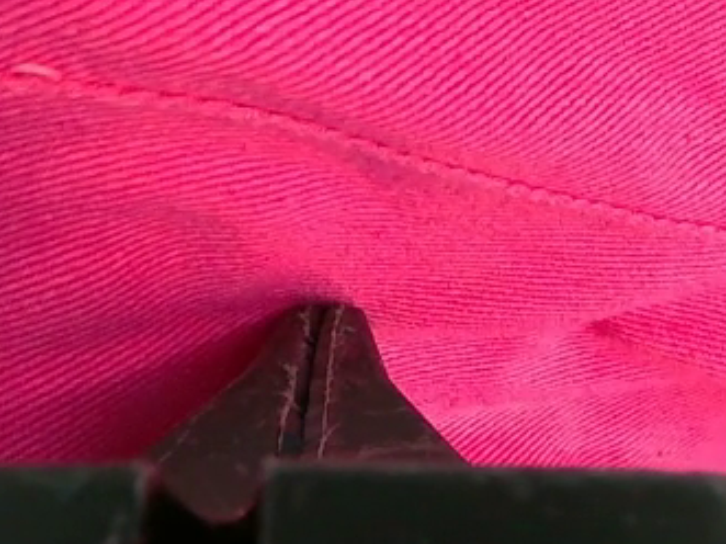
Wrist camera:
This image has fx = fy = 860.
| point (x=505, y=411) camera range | 15.7 cm. |
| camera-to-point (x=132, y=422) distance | 12.9 cm. |
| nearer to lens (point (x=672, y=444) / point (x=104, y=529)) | Point (x=104, y=529). |
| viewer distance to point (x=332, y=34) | 10.4 cm. |
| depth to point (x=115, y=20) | 9.5 cm. |
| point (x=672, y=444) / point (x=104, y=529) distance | 15.7 cm. |
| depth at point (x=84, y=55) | 9.6 cm. |
